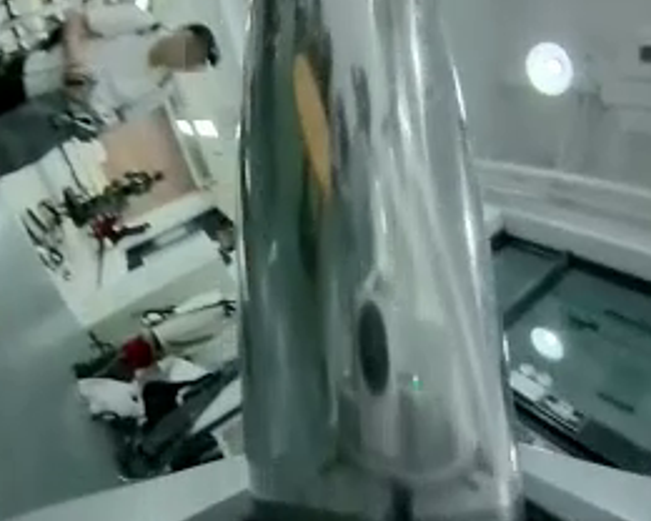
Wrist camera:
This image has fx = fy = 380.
In the real scene, the point at (216, 16) and the point at (622, 216) are separated by 4.6 m, point to point.
Between the point at (639, 326) and the point at (216, 16), the one that comes first in depth is the point at (639, 326).
The distance from the camera to the point at (622, 216) exceeds that to the point at (634, 341) by 0.4 m.
The vector from the point at (143, 349) to the point at (589, 334) has a length of 4.1 m.
The camera is separated from the point at (607, 3) by 2.9 m.
